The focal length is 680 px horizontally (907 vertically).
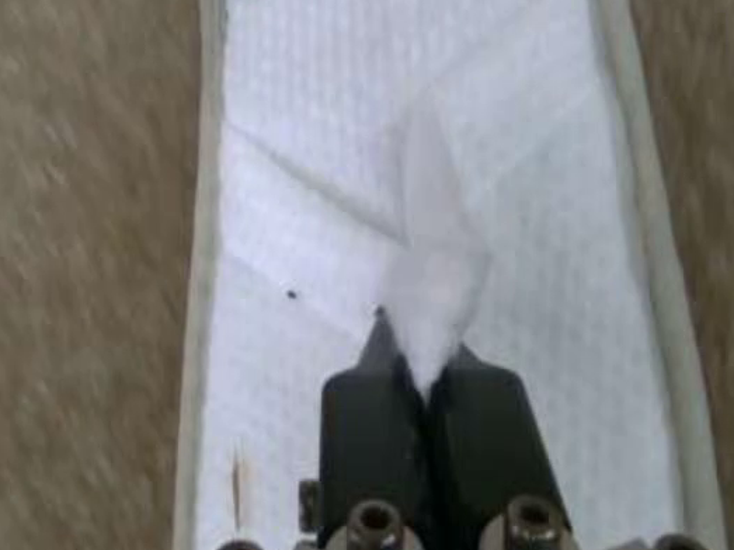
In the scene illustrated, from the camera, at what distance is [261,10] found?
0.190m

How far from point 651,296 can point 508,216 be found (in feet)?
0.119

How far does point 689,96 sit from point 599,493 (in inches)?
2.96

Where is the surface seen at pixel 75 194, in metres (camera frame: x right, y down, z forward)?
(-0.080, -0.016, 0.185)

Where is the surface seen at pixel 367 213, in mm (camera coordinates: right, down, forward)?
(0, -11, 171)

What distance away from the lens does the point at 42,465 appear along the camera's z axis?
17.3 centimetres

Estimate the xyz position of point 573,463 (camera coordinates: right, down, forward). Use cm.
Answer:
(4.8, 3.3, 15.7)

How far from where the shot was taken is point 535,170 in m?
0.170

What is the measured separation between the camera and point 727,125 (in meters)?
0.166

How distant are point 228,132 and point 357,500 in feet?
0.343

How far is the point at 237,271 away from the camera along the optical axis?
17.6 cm

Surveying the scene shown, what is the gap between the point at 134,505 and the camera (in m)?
0.169

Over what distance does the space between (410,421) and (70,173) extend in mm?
119

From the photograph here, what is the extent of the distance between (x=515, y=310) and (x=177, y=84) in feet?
0.332

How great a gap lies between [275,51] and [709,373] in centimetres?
12.4

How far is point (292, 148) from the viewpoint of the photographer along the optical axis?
0.583 feet

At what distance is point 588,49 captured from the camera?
175 mm

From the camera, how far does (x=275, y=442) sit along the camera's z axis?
0.165 m
